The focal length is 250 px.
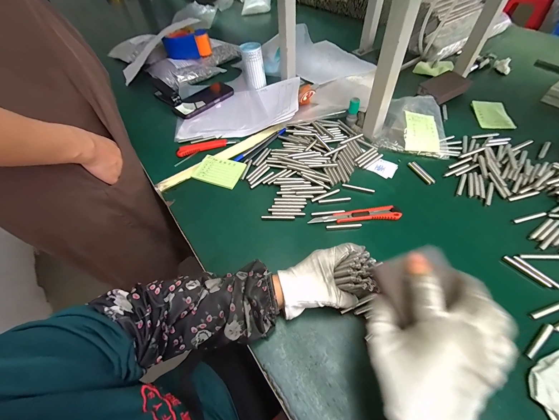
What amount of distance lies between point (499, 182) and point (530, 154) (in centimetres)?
12.5

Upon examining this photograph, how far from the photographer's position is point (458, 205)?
437 mm

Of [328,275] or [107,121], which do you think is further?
[107,121]

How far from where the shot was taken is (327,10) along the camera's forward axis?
1.13 meters

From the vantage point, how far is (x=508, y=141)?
1.695ft

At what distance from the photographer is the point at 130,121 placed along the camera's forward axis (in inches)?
29.42

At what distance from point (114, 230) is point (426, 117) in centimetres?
73.2

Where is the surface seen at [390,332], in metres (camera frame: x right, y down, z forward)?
(0.097, 0.107, 0.216)

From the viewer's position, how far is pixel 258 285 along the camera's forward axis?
30.5cm

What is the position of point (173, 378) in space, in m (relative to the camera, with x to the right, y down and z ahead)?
(-0.185, 0.293, 0.431)

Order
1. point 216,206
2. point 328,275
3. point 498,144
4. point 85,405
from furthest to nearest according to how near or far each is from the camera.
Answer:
point 498,144 → point 216,206 → point 328,275 → point 85,405

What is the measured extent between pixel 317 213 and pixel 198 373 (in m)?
0.34

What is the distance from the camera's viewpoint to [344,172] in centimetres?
49.1

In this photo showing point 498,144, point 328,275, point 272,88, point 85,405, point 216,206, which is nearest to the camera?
point 85,405

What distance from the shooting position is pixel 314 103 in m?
0.65

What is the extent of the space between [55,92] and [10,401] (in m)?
0.46

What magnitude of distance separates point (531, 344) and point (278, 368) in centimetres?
31.1

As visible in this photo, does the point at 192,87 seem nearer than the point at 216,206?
No

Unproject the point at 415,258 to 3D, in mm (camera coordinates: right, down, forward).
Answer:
(131, 47, 239)

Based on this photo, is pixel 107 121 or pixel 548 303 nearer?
pixel 548 303

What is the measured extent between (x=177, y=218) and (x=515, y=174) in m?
0.63

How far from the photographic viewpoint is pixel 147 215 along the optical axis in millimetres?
563

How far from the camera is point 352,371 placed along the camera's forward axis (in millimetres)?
301
